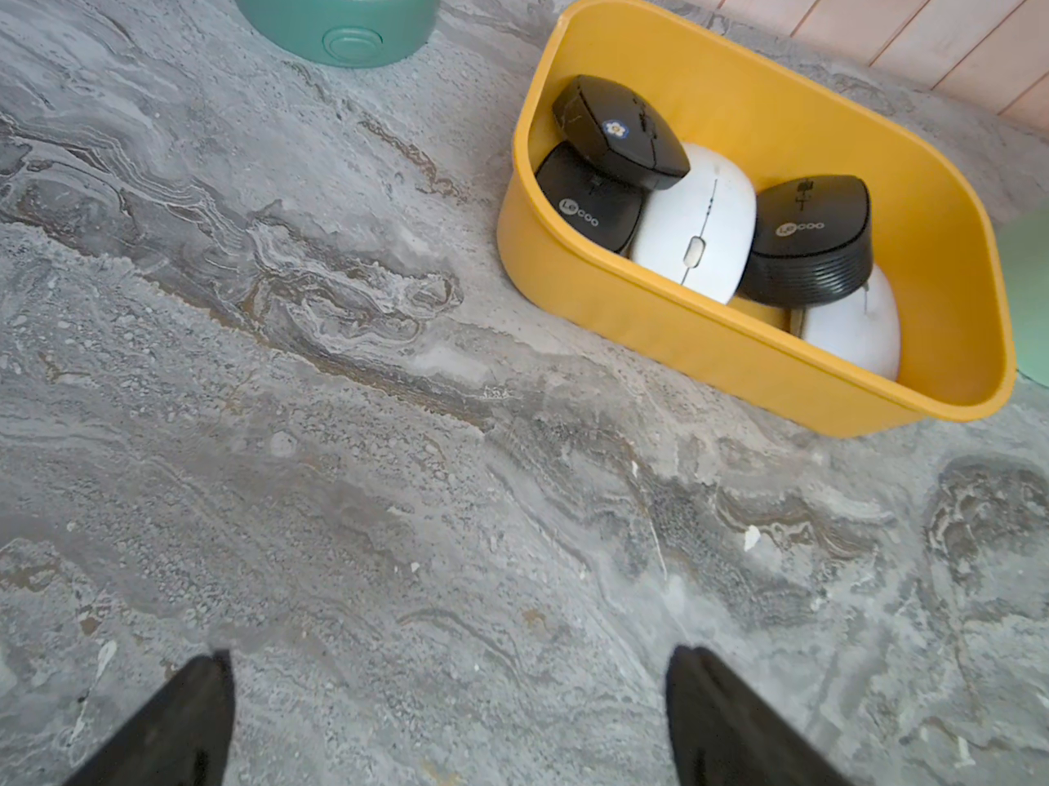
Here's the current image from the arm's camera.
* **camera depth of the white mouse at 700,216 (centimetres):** 27.6
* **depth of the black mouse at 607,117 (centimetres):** 25.5
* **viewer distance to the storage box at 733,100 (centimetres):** 30.4
